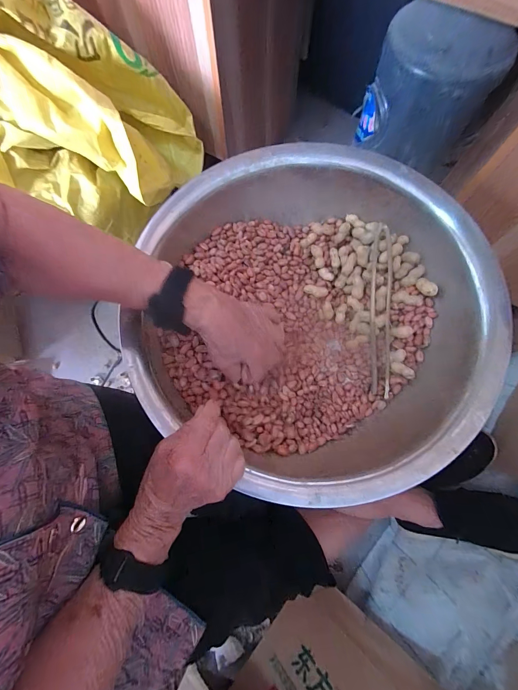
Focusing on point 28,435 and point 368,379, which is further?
point 368,379

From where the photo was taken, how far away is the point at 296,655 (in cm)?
47.5

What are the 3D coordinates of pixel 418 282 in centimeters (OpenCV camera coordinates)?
(22.5, -9.0, 41.2)

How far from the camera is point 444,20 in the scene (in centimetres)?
46.5

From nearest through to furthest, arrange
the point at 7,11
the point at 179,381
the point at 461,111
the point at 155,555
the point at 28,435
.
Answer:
the point at 28,435 < the point at 155,555 < the point at 179,381 < the point at 7,11 < the point at 461,111

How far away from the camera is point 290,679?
1.478 ft

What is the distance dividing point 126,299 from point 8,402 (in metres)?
0.123

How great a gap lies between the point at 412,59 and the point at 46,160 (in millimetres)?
701

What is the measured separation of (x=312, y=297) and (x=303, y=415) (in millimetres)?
191

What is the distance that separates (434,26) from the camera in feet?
1.570

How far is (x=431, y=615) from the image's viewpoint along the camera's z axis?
1.501 feet

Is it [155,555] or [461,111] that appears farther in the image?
[461,111]

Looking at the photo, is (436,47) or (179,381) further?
(436,47)

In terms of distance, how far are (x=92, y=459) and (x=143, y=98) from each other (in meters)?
0.679

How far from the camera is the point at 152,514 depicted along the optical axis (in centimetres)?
26.7

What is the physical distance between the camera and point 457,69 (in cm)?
49.7

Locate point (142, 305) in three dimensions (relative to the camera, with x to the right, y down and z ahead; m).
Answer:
(-0.117, -0.040, 0.283)

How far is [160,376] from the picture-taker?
1.145ft

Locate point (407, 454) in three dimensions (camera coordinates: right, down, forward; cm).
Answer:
(15.8, 11.7, 31.0)

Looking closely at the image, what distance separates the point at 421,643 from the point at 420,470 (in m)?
0.374

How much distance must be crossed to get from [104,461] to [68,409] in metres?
0.072

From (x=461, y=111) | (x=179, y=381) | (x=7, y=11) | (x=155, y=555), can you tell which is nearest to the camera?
(x=155, y=555)

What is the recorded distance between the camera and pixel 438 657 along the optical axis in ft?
1.416
